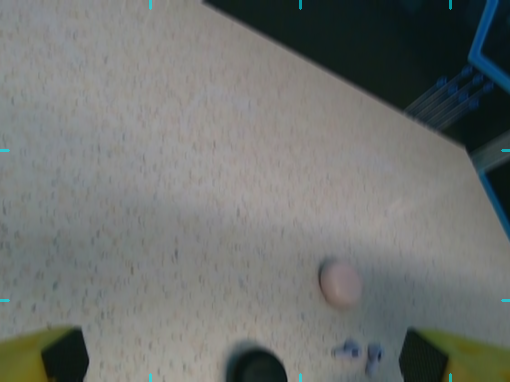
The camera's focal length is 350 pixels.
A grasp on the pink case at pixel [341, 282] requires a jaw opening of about 5.0 cm.
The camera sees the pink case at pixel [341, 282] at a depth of 35.8 cm.
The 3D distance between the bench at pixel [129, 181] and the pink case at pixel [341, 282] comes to 22.7 cm.
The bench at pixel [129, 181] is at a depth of 30.7 cm.
